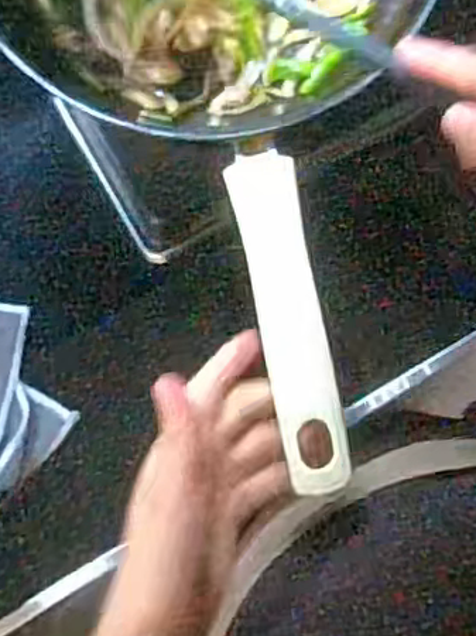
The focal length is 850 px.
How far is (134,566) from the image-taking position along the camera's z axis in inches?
16.02

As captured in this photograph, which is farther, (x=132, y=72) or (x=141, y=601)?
(x=132, y=72)

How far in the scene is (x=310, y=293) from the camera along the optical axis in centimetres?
42.8

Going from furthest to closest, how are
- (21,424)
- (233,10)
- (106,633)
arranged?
(21,424) > (233,10) > (106,633)

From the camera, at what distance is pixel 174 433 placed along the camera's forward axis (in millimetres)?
407

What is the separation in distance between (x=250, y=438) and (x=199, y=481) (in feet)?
0.219

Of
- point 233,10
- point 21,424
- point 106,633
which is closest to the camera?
point 106,633

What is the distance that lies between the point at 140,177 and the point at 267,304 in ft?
0.523

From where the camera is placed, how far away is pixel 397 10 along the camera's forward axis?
447 millimetres

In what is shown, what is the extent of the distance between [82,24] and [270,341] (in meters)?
0.206

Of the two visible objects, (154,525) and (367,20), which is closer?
(154,525)

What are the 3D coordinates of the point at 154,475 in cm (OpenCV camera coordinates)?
(-3.9, 7.3, 41.0)

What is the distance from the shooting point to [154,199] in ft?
1.785

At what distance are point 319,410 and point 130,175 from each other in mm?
210

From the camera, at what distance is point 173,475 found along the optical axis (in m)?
0.408

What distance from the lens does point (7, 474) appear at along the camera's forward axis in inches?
21.33

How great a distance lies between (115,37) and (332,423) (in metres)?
0.241

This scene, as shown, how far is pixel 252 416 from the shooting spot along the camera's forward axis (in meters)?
0.466

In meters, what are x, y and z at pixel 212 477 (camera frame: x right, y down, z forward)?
(-0.012, 0.076, 0.418)

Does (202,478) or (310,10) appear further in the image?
(310,10)

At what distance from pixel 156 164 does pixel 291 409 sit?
0.656 ft

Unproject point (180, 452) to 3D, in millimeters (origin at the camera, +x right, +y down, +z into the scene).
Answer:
(-27, 63, 407)

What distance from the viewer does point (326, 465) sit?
0.421 metres
